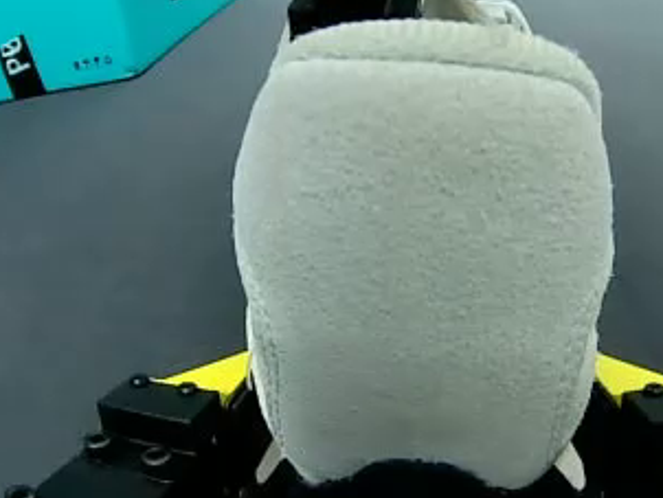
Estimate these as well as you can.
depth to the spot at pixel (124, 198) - 0.247 m
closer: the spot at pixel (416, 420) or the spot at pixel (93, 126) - the spot at pixel (416, 420)
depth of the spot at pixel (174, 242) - 0.215 m
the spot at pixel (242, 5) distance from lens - 0.556 m
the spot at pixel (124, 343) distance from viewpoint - 0.173 m
